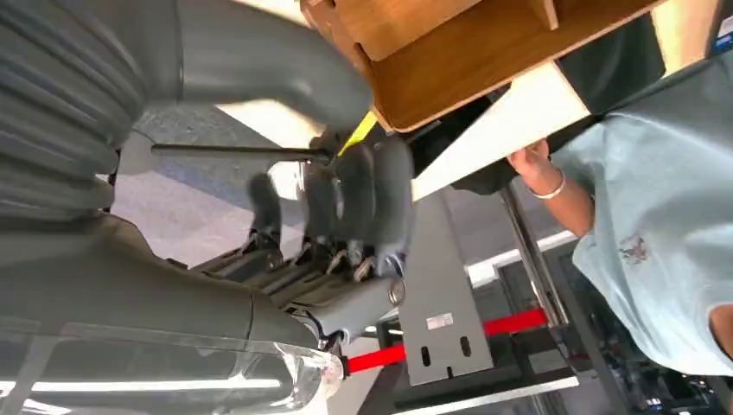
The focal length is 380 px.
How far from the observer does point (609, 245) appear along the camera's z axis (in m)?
0.682

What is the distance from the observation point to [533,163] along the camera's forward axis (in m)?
0.605

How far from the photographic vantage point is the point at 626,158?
645mm

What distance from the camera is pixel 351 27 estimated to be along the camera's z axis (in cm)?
22.9

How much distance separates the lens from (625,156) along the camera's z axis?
0.646 m

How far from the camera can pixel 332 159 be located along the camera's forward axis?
1.175 ft
